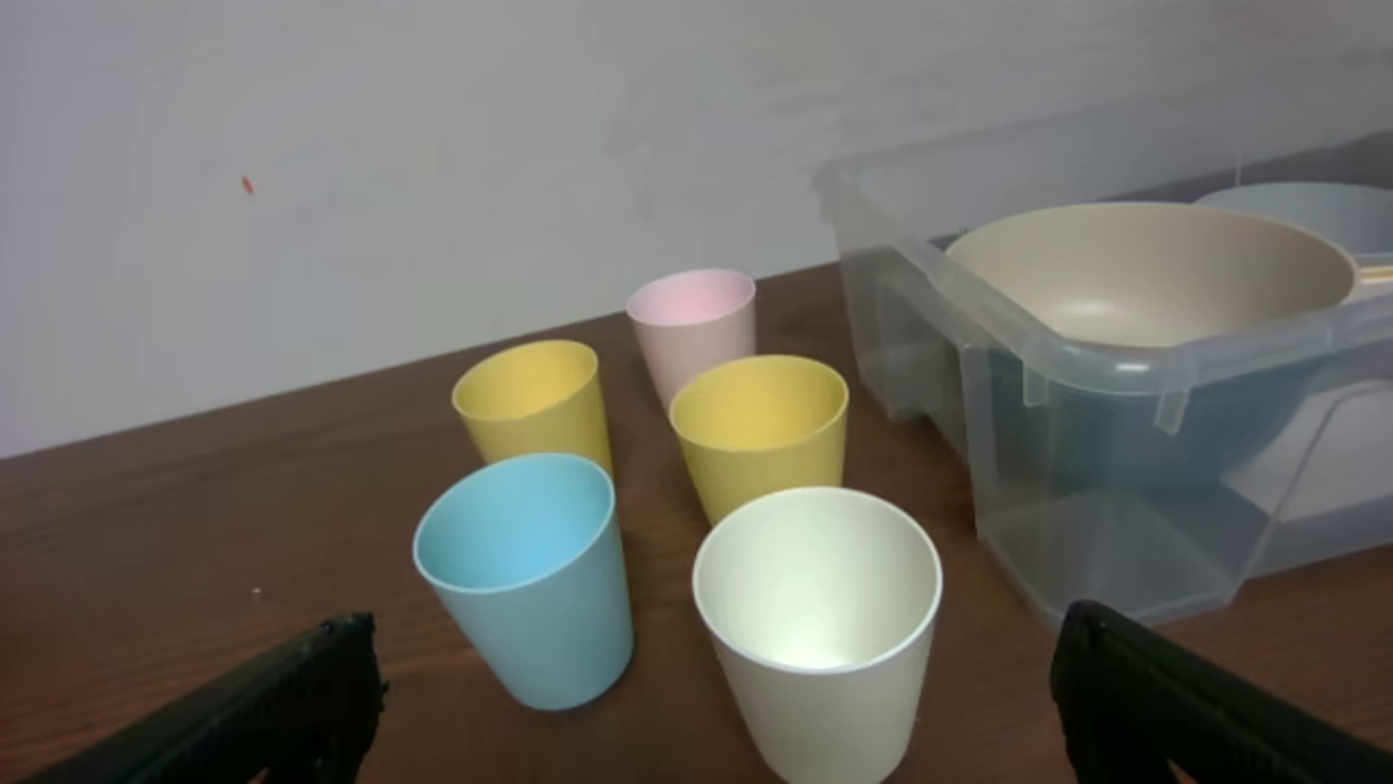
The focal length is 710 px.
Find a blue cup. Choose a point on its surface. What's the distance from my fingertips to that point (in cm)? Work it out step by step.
Where the fingertips would meet: pixel (695, 643), depth ≈ 9.5 cm
Blue cup: pixel (519, 552), depth ≈ 30.4 cm
Forward = object depth − fingertip depth = 30.4 − 9.5 = 20.9 cm
Right of the fingertips ≈ -7.8 cm
Down from the fingertips ≈ 3.5 cm
Distance = √(forward² + right² + down²) = √(20.9² + (-7.8)² + 3.5²) = 22.6 cm
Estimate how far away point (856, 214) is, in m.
0.356
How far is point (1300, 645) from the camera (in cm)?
25.9
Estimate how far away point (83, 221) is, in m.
0.510
